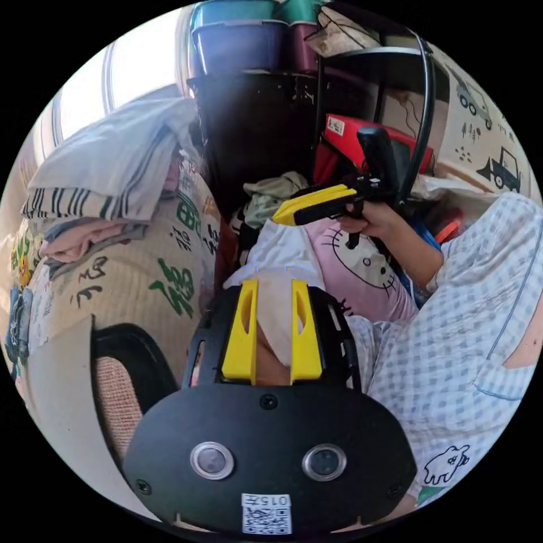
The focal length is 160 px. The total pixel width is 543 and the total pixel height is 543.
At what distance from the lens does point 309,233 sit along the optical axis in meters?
0.52

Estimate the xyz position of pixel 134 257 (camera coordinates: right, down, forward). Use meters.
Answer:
(-0.265, -0.036, 0.232)

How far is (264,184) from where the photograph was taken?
80.4 cm

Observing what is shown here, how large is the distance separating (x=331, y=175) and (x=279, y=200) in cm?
29.7

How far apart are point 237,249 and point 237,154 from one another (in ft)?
1.77

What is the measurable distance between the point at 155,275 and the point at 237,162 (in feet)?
2.65

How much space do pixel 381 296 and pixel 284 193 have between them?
0.68 meters

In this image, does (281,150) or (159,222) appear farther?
(281,150)

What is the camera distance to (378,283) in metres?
0.45

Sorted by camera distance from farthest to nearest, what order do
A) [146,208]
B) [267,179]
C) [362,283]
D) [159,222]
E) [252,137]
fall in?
[267,179], [252,137], [362,283], [159,222], [146,208]

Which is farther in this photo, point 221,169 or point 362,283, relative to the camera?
point 221,169

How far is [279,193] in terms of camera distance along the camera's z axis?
78.6 cm

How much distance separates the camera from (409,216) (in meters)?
0.52

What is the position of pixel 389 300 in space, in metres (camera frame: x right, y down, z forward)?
(0.412, 0.083, 0.467)

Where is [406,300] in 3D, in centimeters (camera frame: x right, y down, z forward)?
(52.7, 9.5, 48.8)

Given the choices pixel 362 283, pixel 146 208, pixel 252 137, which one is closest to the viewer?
pixel 146 208

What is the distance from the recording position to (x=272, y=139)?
0.67 m

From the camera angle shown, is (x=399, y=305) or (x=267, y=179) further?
(x=267, y=179)

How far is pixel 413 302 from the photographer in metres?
0.49

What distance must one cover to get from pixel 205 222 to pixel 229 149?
475 millimetres

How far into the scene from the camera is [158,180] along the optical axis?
0.832ft

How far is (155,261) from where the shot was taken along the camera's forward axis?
0.890ft

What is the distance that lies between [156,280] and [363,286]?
53.6 centimetres
